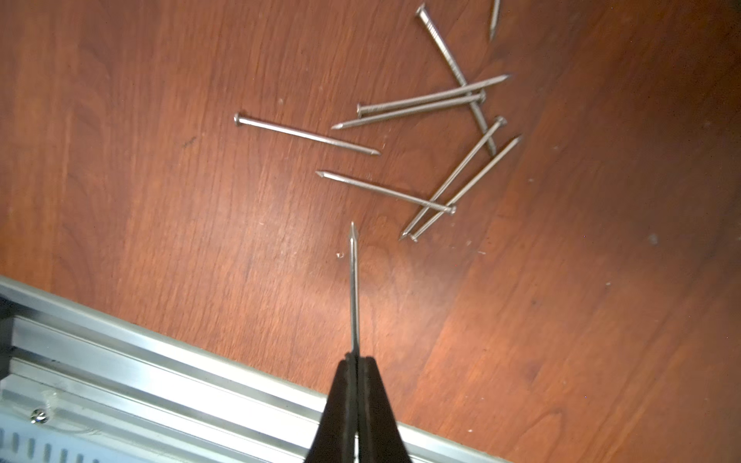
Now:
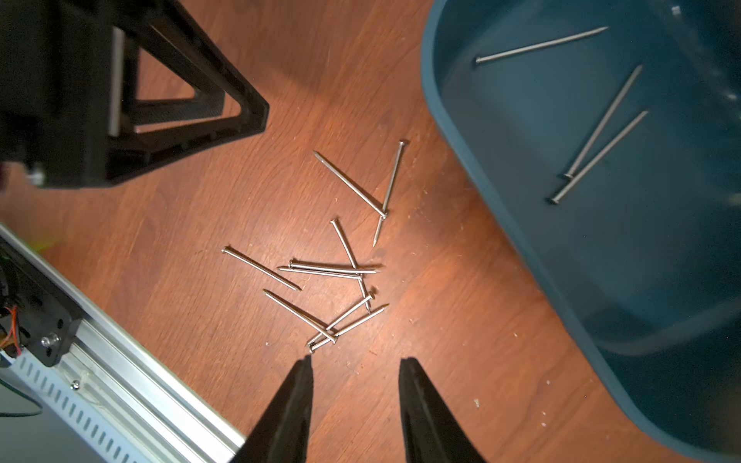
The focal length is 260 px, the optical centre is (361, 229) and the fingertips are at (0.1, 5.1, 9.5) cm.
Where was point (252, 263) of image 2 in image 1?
[290, 131]
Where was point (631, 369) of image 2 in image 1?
out of view
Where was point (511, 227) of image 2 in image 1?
out of view
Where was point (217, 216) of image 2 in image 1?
[208, 65]
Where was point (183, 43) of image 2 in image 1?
out of view
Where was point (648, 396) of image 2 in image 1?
out of view
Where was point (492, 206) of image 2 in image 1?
out of view
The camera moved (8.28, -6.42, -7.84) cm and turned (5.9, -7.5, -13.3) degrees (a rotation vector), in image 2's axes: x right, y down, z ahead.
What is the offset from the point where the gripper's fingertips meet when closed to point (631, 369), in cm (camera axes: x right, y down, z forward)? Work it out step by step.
Same point in image 1: out of view, so can't triangulate
Depth by eye: about 15.6 cm
Right of the camera: about 16.3 cm
Down from the camera: about 7.9 cm
From the fingertips = (right, down, depth) - fingertips = (16.3, 7.9, 15.6) - (0.1, 5.1, 9.5) = (16.2, 2.8, 6.1) cm
Between the fingers? no
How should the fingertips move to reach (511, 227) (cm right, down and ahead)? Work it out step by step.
Same point in image 1: out of view, so can't triangulate
Depth by eye: about 11.7 cm
Right of the camera = (x - centre x) * depth / focal length = (511 - 361) * 11.7 / 260 = 6.8 cm
Down from the camera = (y - centre y) * depth / focal length = (227 - 229) * 11.7 / 260 = -0.1 cm
From the fingertips = (right, down, depth) - fingertips = (6.8, -0.1, 11.7) - (0.1, 5.1, 9.5) = (6.7, -5.2, 2.2) cm
Between the fingers? no
